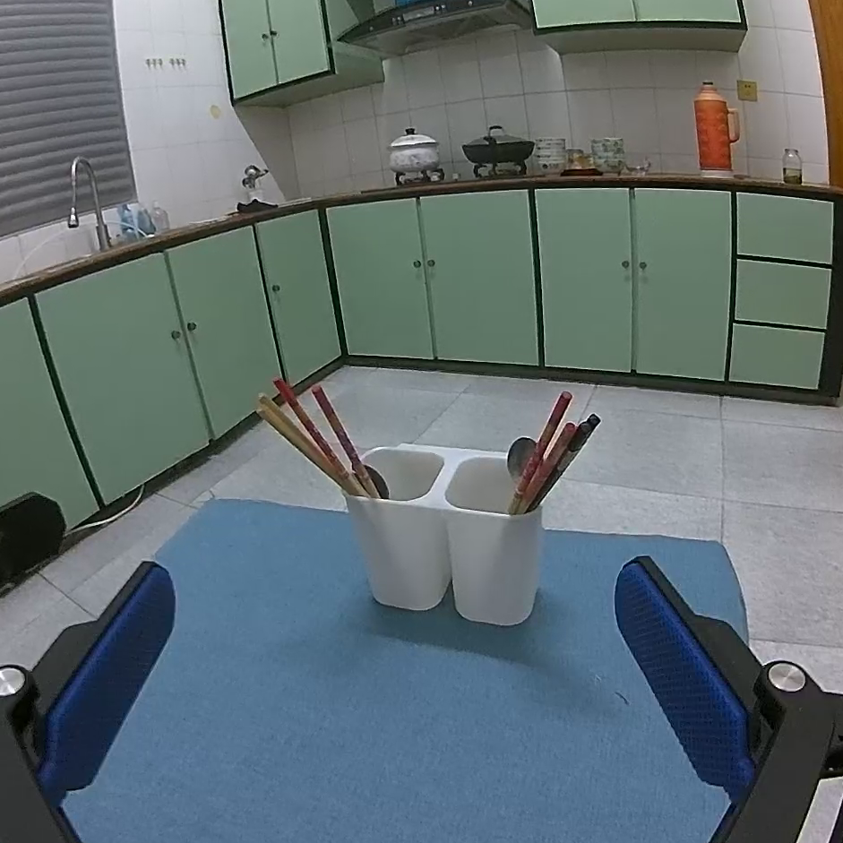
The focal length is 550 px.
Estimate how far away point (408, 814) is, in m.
0.27
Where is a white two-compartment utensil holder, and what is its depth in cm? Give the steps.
Pixel: (441, 529)
Endpoints: (354, 525), (540, 542)
Apparent size = √((540 - 354)² + (542 - 525)²) = 187 px
Real size ≈ 14.1 cm
Distance = focal length × real size / apparent size = 550 × 14.1 / 187 = 41.5 cm
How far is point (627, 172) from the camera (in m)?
1.77
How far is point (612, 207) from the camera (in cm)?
171.9
